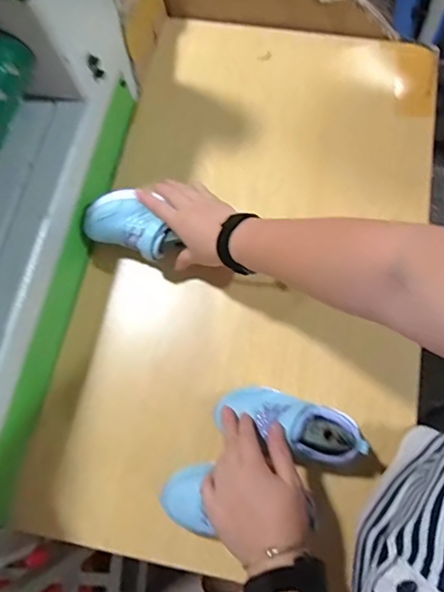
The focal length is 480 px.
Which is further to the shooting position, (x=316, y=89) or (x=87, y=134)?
(x=316, y=89)

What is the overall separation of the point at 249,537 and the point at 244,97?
2.037ft

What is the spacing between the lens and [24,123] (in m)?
0.625

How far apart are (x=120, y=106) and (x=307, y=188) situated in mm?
322

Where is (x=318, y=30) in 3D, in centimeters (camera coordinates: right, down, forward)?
(16.1, -44.2, 74.9)

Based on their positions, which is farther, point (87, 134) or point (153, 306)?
point (153, 306)

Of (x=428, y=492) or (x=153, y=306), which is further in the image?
(x=153, y=306)

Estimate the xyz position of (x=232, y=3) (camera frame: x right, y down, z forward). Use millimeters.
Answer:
(17, -490, 756)

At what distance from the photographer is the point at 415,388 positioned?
60.5 cm

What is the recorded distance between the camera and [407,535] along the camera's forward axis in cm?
29.2

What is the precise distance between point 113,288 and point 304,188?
0.319 metres

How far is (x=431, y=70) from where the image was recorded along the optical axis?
74.3 centimetres

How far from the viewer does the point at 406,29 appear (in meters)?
1.470

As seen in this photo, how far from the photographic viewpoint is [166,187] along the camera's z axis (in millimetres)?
641

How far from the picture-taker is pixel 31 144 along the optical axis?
0.620 meters

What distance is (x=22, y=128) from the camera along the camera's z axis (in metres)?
0.622

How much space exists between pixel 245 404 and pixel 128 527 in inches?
8.01

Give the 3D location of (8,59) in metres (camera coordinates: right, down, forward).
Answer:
(-0.238, -0.265, 0.521)

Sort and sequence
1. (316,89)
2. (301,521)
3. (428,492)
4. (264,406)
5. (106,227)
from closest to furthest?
(428,492), (301,521), (264,406), (106,227), (316,89)

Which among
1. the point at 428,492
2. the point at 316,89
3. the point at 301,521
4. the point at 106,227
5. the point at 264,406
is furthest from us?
the point at 316,89

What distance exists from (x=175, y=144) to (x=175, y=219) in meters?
0.202

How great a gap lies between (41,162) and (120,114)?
0.186 meters

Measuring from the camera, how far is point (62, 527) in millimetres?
603
